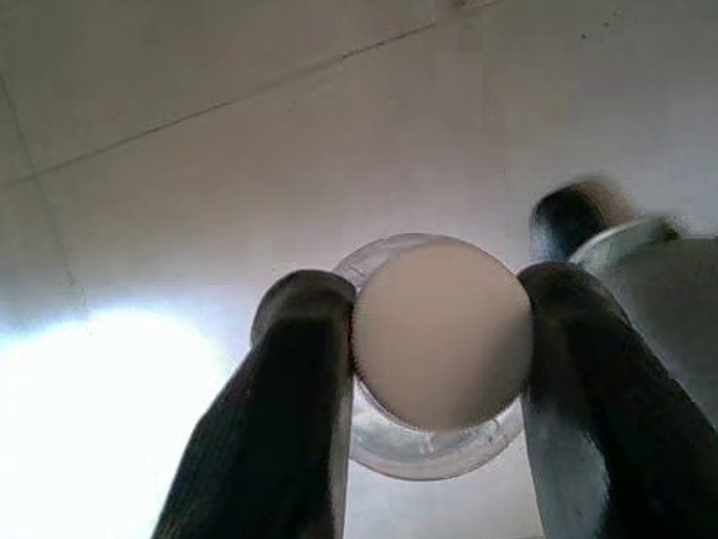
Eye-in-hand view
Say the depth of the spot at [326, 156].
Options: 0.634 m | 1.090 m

0.634 m

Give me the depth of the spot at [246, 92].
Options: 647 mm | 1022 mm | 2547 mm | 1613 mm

647 mm

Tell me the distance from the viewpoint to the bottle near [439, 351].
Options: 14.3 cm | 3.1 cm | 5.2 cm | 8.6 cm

8.6 cm

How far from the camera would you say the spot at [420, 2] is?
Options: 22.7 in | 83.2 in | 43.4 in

22.7 in

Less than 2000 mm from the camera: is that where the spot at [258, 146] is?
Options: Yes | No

Yes

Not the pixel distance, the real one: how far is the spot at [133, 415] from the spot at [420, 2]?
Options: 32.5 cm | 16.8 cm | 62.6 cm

62.6 cm

